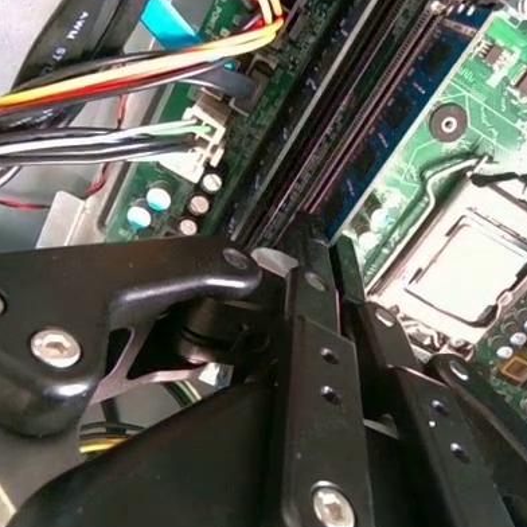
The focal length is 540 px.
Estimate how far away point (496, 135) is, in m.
0.168
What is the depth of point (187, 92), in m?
0.159
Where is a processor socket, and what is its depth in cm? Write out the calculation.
Location: (483, 252)
Edges: (418, 320), (523, 203)
Size in pixels = sqrt((523 - 418)^2 + (320 - 203)^2) = 157 px
Physical size ≈ 5.4 cm
Distance from the camera = focal length * physical size / size in pixels = 540 * 5.4 / 157 = 18.6 cm
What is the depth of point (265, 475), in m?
0.075
